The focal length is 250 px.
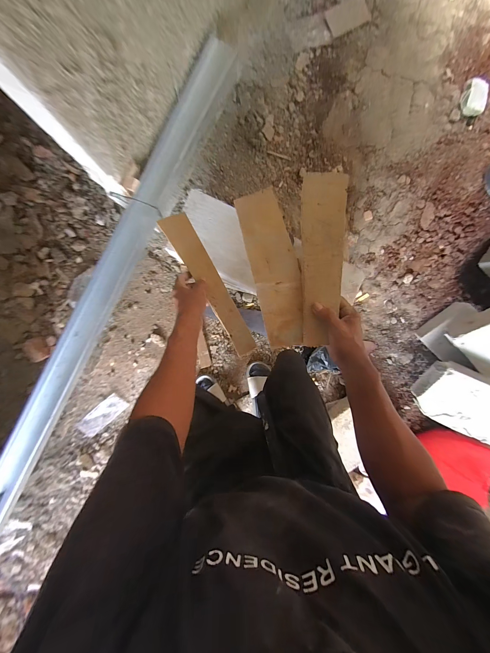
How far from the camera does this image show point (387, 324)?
3.260 ft

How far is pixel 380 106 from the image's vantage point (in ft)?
3.08

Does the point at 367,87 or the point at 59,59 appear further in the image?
the point at 367,87

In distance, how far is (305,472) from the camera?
0.49 metres

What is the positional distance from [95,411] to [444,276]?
1436mm

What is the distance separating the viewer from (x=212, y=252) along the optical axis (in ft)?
2.44

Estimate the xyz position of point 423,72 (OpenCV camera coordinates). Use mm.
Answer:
(668, -951, 922)

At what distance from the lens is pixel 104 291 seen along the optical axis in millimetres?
626

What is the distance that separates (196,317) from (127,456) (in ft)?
0.77

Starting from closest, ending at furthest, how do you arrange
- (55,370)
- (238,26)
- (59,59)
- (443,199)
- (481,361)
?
(59,59) < (55,370) < (238,26) < (481,361) < (443,199)

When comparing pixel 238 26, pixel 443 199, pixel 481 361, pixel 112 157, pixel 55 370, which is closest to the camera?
pixel 112 157

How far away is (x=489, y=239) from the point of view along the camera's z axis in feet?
2.92

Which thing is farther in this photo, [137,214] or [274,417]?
[137,214]

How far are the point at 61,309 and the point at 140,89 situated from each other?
776 mm

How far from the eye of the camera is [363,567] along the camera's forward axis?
21.3cm

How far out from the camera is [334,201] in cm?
39.6

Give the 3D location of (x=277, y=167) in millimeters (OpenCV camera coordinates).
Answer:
(125, -615, 953)

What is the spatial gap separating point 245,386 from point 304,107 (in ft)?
3.65

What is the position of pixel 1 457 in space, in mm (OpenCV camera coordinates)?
(-605, 325, 613)

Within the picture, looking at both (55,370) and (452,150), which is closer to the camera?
(55,370)

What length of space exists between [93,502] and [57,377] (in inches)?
19.93

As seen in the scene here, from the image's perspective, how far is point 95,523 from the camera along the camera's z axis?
0.23m

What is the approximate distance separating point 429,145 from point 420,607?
4.068 feet
